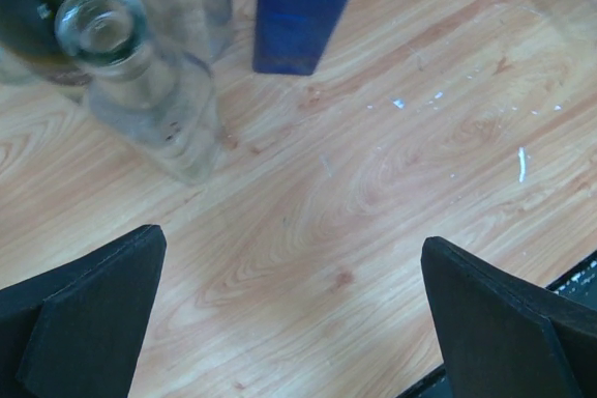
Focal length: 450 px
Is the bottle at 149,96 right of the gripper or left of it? left
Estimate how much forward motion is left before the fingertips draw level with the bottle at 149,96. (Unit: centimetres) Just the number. 6.6
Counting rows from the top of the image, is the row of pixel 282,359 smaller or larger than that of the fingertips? larger
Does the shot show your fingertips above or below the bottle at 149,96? below
